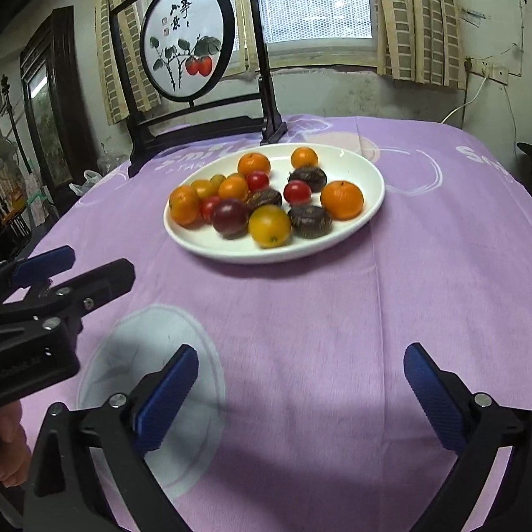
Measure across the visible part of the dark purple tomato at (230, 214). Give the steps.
Actual span ≈ 3.9 cm
Endpoints: (224, 237), (235, 199)
Span in pixels = √((235 − 224)² + (237 − 199)²) = 40 px
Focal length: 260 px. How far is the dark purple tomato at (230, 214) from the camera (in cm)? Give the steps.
Depth = focal length × actual span ÷ span in pixels = 260 × 3.9 ÷ 40 = 25.4 cm
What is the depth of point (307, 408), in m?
0.148
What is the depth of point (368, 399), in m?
0.147
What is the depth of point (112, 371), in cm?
16.8
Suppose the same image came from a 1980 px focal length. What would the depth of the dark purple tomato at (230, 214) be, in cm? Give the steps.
Depth = focal length × actual span ÷ span in pixels = 1980 × 3.9 ÷ 40 = 193.1 cm
